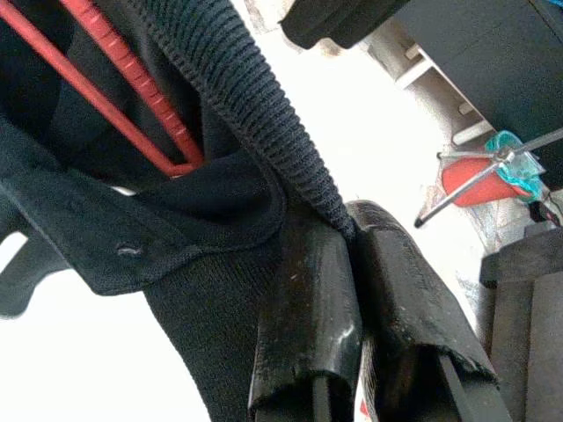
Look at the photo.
Question: Camera-to-point at 172,243 range, in inches? No need to be exact. Return JSON.
Answer: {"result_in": 4}

Question: Out of the black garment seen at 203,263 and the point at 168,172, which is closer in? Return JSON.
Answer: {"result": "black garment seen at 203,263"}

Question: is the point at 304,217 more distant from the lens than the point at 395,74
Return JSON.
Answer: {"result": false}

Question: Give me the range from the camera to the point at 349,229. Use inches. No need to be exact. Return JSON.
Answer: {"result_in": 3}

Question: I want to know how far the point at 301,16 is from the camera. Use inches. No need to be exact. Return JSON.
Answer: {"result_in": 40}

Question: Now find how far the point at 349,229 is from the black garment seen at 203,263. Use inches. No need to be exact. Return JSON.
Answer: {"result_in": 2}

